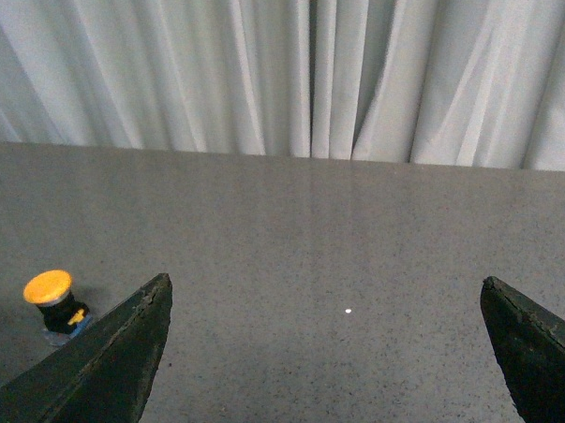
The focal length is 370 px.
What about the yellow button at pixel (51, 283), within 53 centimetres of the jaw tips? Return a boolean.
True

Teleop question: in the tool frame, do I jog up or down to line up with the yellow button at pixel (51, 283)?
Down

